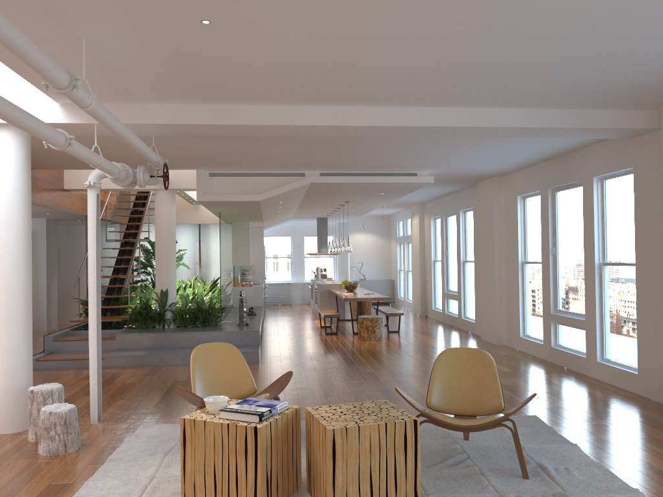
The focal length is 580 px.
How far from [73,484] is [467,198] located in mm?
8725

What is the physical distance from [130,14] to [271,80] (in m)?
1.36

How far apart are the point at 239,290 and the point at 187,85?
8.78 m

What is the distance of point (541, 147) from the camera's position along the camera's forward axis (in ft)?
22.3

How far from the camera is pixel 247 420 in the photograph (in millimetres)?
3294

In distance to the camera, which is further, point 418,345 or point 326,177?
point 418,345

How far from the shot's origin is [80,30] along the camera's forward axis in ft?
11.0

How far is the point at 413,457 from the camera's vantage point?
3280 millimetres

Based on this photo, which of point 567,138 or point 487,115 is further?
point 567,138

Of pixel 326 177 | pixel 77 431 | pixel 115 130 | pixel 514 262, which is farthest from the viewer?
pixel 514 262

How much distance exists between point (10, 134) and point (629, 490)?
535cm

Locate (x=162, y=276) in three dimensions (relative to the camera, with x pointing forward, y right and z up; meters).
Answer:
(9.13, -2.68, -0.44)

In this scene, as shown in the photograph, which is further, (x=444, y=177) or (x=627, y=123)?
(x=444, y=177)

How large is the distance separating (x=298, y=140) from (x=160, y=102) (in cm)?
167

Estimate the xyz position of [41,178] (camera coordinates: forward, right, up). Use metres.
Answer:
(8.11, -4.07, 0.99)

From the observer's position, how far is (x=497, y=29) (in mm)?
3440

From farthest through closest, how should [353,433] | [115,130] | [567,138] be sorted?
1. [567,138]
2. [115,130]
3. [353,433]

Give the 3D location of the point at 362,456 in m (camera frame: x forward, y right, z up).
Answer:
(3.19, 0.17, -1.15)

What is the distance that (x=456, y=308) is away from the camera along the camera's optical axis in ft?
39.0

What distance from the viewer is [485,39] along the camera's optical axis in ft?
11.8

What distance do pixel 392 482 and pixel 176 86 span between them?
10.6 feet

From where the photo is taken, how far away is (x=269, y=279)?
18.1 metres

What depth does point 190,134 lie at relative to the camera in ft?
17.7
